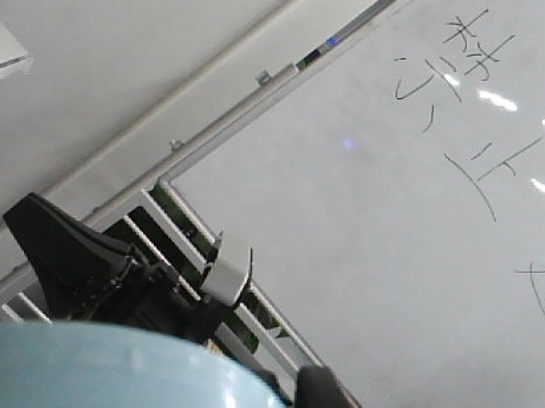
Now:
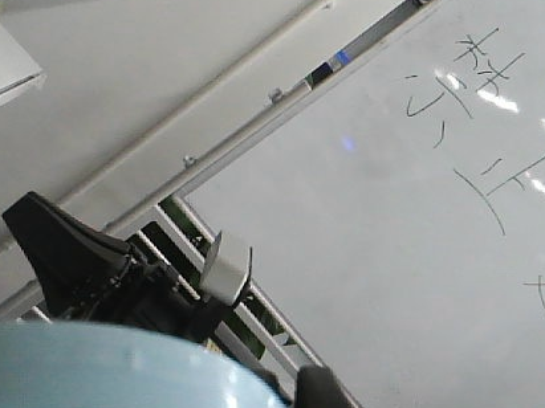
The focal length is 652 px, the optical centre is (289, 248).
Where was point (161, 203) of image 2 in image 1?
[150, 191]
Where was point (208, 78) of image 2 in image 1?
[198, 65]
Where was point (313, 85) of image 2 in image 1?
[301, 68]
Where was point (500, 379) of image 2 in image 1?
[491, 368]
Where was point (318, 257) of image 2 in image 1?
[307, 243]
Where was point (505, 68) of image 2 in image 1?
[495, 50]
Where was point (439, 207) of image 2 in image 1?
[429, 192]
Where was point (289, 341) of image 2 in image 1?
[282, 333]
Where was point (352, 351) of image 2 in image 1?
[341, 339]
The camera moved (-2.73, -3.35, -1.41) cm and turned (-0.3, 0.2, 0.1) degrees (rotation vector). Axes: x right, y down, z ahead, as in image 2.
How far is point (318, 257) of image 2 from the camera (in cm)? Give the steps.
In image 1: (307, 243)
Lens distortion: small
With the camera's turn undone = (307, 243) rotated by (0.3, -0.2, -0.1) degrees = (305, 240)
Parallax in y = 240 - 257 = -17 px
Pixels from centre = 240 - 248 = -8 px
Depth = (focal length × move down - pixels from centre × move ahead) / parallax = (652 × (-3.35) - (-8) × (-1.41)) / (-17) = (-2184.2 - 11.28) / (-17) = -2195.48 / (-17) = 129.1 cm
